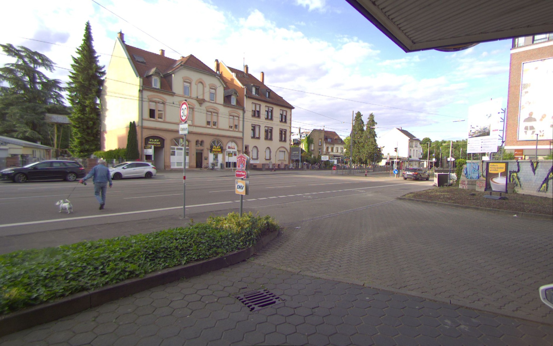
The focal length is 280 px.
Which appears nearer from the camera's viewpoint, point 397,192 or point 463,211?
point 463,211

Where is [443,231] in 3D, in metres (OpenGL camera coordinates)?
(3.97, -1.30, -6.83)

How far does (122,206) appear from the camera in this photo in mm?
10166

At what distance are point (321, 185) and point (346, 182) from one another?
464cm

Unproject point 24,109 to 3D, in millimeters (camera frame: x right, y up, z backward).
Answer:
(-52756, 13115, -58959)

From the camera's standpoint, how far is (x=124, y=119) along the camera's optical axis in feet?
113

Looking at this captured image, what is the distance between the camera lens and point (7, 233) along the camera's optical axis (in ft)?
19.9

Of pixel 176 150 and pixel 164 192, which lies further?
pixel 176 150

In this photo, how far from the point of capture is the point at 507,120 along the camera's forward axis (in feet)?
108

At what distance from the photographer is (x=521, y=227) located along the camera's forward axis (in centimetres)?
693

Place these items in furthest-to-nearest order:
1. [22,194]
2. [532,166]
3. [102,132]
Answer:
[102,132] → [532,166] → [22,194]

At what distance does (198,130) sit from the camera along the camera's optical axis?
38415mm

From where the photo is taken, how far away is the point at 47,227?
285 inches

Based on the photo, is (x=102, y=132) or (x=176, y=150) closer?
(x=176, y=150)

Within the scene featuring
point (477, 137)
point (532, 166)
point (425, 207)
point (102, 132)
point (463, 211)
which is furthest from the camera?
point (102, 132)

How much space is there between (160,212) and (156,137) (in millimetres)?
27878

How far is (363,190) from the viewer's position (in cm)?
1851

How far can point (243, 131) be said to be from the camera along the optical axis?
4491 centimetres

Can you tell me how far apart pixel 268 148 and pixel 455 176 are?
31.7 m

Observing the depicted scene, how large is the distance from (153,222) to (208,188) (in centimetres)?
860

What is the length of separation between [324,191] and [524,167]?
35.6 feet

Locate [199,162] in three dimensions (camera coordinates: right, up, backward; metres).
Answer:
(-11.00, 1.71, -39.39)

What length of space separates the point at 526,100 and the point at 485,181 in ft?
91.5
